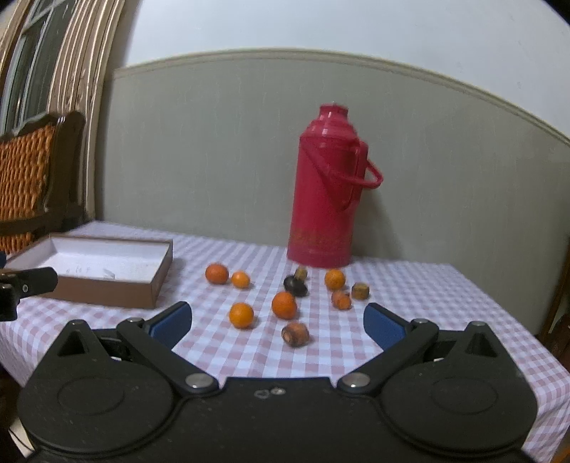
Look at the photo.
Which is farther away in this picture, the surface at (126, 171) or the surface at (290, 23)?
Measured from the camera, the farther of the surface at (126, 171) and the surface at (290, 23) is the surface at (126, 171).
How far is the surface at (258, 36) from me, looking through this camera in inches? A rough figure will do.
The range from the camera to the surface at (258, 36) is 25 in.
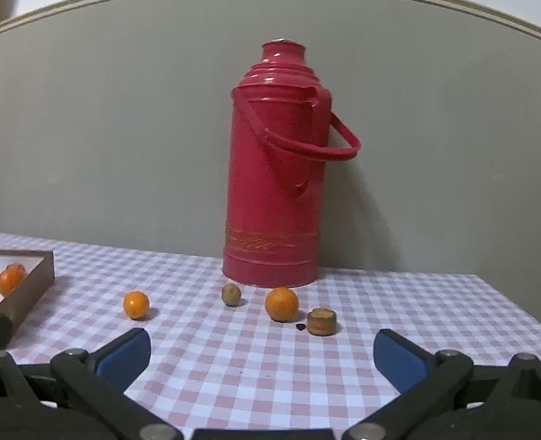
How far is the surface at (88, 19) from me, looking through this camera in inches? A rough figure will do.
The range from the camera to the surface at (88, 19) is 25 in.
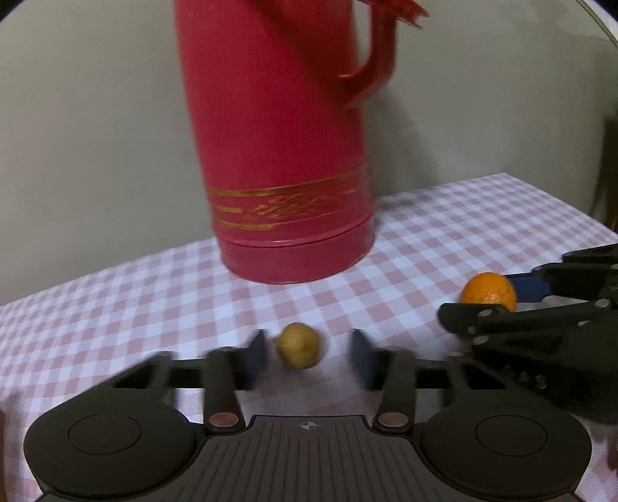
How far is the surface at (301, 181) from me, looking through this camera in inches? A rough figure will do.
The range from the camera to the surface at (301, 181) is 7 in.
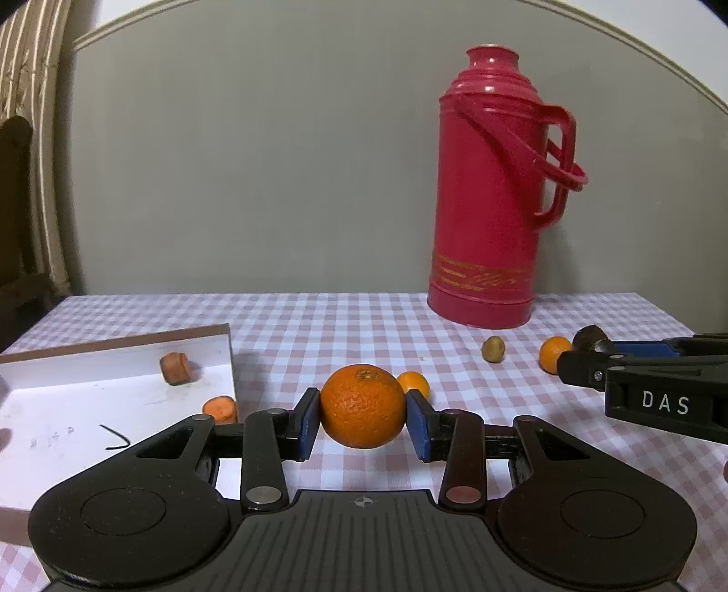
How far is the surface at (217, 185) from me, looking through this camera in inches? A rough figure will do.
The range from the camera to the surface at (217, 185) is 19 in.
